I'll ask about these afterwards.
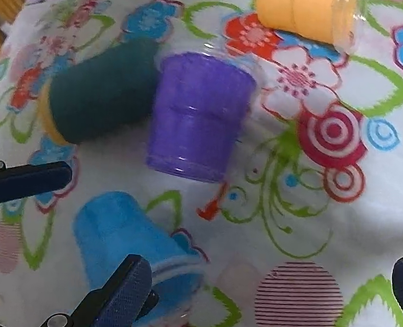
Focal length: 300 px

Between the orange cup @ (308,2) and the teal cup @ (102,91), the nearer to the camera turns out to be the orange cup.
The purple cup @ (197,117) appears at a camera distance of 17.6 centimeters.
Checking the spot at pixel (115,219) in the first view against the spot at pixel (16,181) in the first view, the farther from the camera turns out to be the spot at pixel (115,219) in the first view.
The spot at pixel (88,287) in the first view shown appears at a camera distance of 22.2 centimeters.
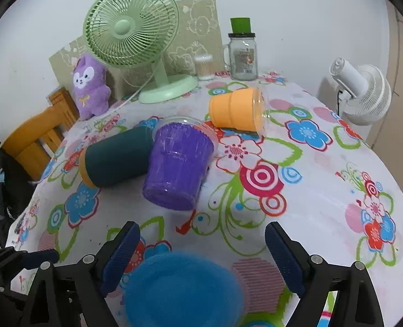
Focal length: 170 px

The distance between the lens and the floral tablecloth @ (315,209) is 14.9 centimeters.
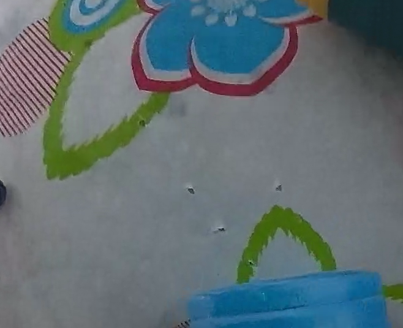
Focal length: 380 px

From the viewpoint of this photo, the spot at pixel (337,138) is 12.2 centimeters away.
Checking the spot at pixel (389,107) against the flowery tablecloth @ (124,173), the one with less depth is the spot at pixel (389,107).
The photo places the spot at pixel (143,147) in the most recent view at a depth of 14.4 centimeters.
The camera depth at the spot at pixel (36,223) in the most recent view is 15.7 centimeters.
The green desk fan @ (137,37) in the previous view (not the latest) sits 25.7 centimeters from the camera.
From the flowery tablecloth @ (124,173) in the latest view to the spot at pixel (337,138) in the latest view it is 8.0 centimeters.
